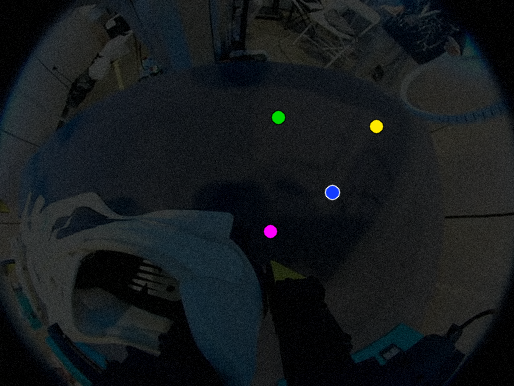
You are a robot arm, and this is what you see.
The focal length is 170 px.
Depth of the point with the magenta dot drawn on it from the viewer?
Approximately 8.7 inches.
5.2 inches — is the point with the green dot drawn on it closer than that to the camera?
No
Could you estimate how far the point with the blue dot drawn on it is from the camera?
Approximately 9.2 inches.
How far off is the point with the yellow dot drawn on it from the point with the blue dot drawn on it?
About 7.5 inches, straight-line.
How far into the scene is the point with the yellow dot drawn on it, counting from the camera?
The depth is 10.2 inches.
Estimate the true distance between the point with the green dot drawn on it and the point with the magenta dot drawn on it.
That's roughly 6.6 inches.
